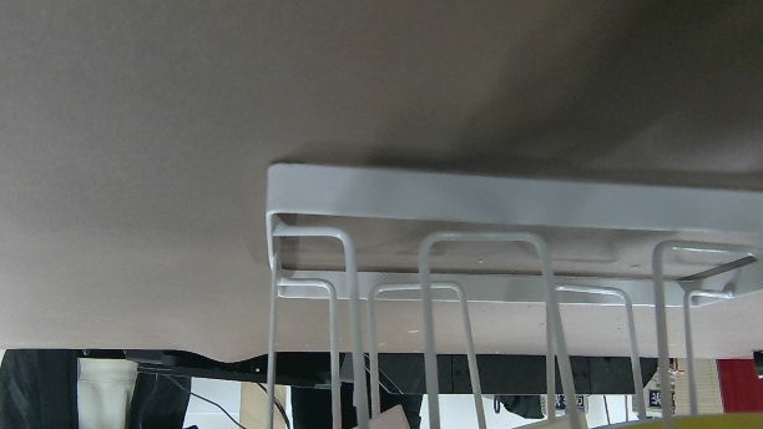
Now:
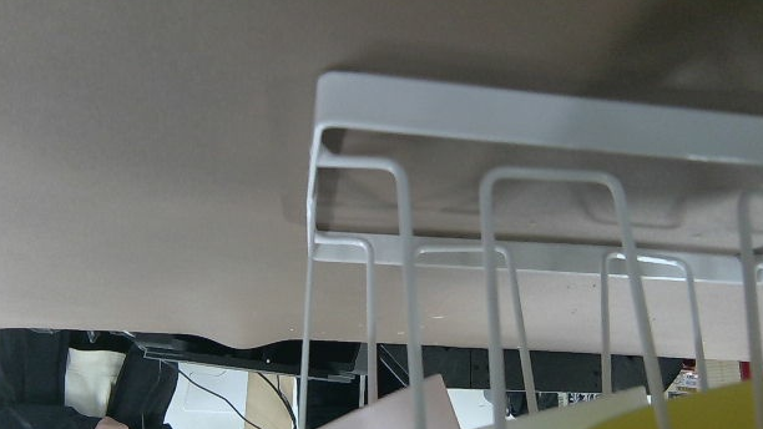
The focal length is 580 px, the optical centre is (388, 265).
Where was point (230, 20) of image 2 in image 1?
[183, 132]
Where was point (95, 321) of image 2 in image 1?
[85, 341]
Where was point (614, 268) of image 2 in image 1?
[561, 296]
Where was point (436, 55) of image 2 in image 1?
[364, 151]
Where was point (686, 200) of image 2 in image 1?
[614, 242]
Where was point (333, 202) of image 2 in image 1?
[297, 249]
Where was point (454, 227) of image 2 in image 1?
[411, 265]
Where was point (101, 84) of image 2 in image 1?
[77, 173]
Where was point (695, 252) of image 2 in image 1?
[637, 278]
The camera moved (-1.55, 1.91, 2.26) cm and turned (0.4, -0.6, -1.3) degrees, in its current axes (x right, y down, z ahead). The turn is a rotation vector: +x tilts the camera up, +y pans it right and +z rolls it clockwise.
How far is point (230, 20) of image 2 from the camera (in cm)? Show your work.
Match in image 1: (183, 132)
Lens distortion: small
Without the rotation = (183, 132) rotated by (-0.4, 0.6, 1.3) degrees = (193, 132)
Shift in y = 132 - 20 = 112 px
Pixels from centre = 132 - 265 = -133 px
Depth = (focal length * move down - pixels from centre * move ahead) / shift = (580 * 1.91 - (-133) * 2.26) / 112 = (1107.8 - (-300.58)) / 112 = 1408.38 / 112 = 12.6 cm
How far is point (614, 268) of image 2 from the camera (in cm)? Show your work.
Match in image 1: (561, 296)
Lens distortion: small
Without the rotation = (561, 296) rotated by (-0.4, 0.6, 1.3) degrees = (567, 304)
Shift in x = 567 - 614 = -47 px
Pixels from centre = 567 - 388 = 179 px
Depth = (focal length * move right - pixels from centre * move ahead) / shift = (580 * (-1.55) - 179 * 2.26) / (-47) = (-899 - 404.54) / (-47) = -1303.54 / (-47) = 27.7 cm
